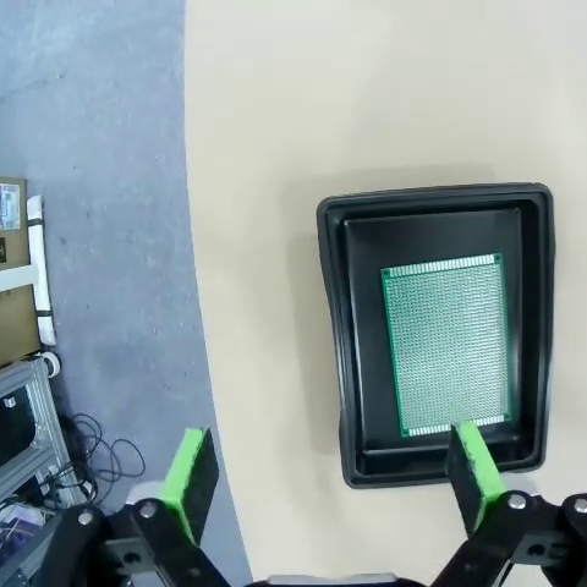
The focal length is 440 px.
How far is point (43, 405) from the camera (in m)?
1.148
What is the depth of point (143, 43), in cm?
106.5
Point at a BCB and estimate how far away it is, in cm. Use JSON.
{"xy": [448, 344], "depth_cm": 28.4}
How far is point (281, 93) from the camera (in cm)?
26.4
